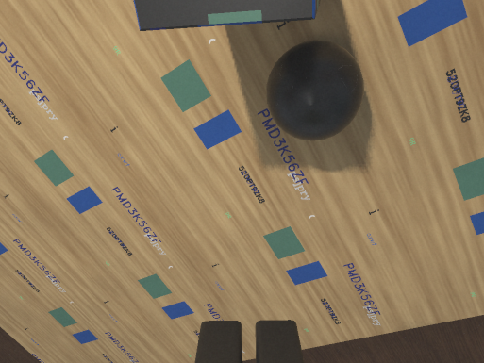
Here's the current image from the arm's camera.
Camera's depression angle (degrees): 59
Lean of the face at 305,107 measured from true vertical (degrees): 82
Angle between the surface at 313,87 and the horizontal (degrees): 23
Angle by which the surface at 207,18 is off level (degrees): 0
